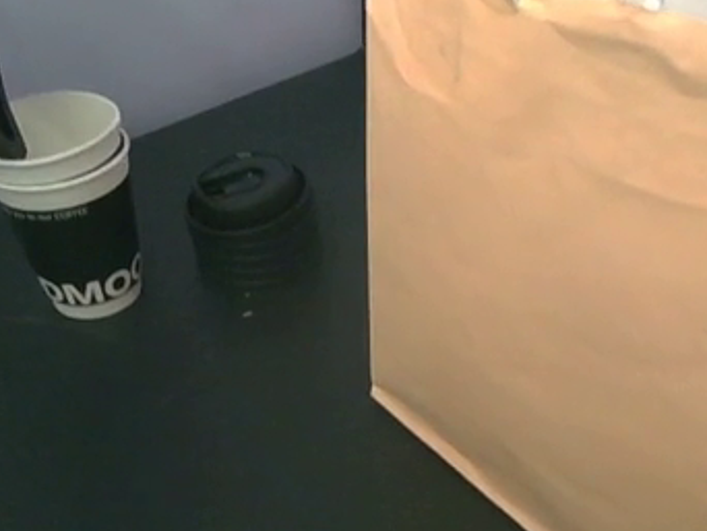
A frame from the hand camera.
<question>Am I right that the upright kraft bag near column 666, row 240 is closer to the camera than the spot at column 563, row 416, or not? Return a boolean.</question>
<answer>true</answer>
<question>Am I right that the spot at column 406, row 486 is closer to the camera than the spot at column 265, row 195, or not? Return a boolean.</question>
<answer>true</answer>
<question>Am I right that the spot at column 569, row 455 is closer to the camera than the spot at column 679, row 329, or not? Return a boolean.</question>
<answer>false</answer>
<question>Am I right that the spot at column 546, row 25 is closer to the camera than the spot at column 488, row 282, or not? Return a boolean.</question>
<answer>true</answer>
